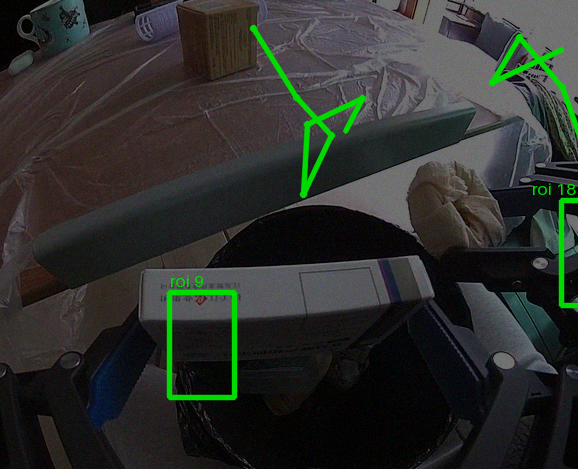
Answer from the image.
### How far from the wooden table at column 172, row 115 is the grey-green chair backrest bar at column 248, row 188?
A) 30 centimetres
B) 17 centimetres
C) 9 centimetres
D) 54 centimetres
C

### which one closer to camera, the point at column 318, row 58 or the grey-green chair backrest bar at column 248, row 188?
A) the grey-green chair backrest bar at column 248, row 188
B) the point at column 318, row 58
A

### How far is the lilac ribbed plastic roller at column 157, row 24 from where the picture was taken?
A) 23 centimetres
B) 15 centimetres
A

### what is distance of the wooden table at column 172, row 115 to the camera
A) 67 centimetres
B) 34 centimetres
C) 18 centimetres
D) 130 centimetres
C

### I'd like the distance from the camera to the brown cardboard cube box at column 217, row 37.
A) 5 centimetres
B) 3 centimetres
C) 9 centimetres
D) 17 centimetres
D

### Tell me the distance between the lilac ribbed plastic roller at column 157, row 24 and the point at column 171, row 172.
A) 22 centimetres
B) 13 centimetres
A

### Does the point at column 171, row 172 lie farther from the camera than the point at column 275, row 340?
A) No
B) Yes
B

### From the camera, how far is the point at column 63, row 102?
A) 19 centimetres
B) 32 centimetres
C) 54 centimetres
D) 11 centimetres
A

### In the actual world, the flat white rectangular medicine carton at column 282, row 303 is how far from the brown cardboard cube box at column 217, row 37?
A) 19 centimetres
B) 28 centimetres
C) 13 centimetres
A

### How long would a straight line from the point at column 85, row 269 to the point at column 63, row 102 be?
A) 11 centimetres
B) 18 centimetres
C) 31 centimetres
B

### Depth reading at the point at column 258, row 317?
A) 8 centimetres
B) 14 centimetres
A

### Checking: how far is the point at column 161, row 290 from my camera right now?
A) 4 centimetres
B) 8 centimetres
B

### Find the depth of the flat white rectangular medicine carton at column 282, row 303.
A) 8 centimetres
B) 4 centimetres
A

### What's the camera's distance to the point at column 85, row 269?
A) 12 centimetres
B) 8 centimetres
A

